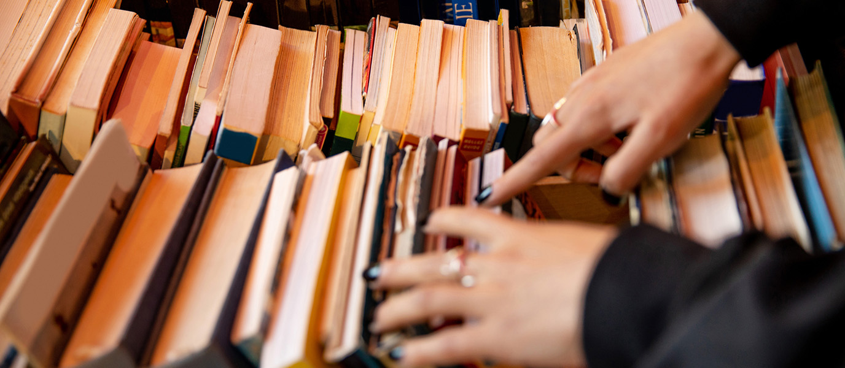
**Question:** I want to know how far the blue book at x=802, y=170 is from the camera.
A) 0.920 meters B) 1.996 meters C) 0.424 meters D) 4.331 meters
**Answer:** C

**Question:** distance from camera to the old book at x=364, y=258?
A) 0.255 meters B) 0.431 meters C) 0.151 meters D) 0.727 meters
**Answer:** B

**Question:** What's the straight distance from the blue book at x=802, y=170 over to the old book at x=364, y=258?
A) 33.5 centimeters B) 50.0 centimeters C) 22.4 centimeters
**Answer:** A

